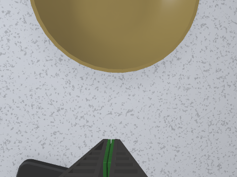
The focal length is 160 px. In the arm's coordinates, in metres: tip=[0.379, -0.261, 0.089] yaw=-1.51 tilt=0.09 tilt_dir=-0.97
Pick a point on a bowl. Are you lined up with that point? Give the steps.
Bowl: pixel (115, 25)
Going straight down, the gripper lands at: (111, 125)
Gap right in the image ≈ 0.005 m
Gap up in the image ≈ 0.107 m
Image right, in the arm's axes = (cos(yaw), sin(yaw)) = (cos(-1.51), sin(-1.51)) = (0.061, -0.998)
Image up, in the arm's axes = (-sin(yaw), cos(yaw)) = (0.998, 0.061)
Move = gap right · image right + gap up · image up = 0.005 · (0.061, -0.998) + 0.107 · (0.998, 0.061) = (0.107, 0.002) m
Target = tip + move = (0.379, -0.261) + (0.107, 0.002) = (0.486, -0.259) m
Distance to move = √(0.107² + 0.002²) = 0.107 m
Lined up (within 0.02 m)? 0.107 ≥ 0.02, so no
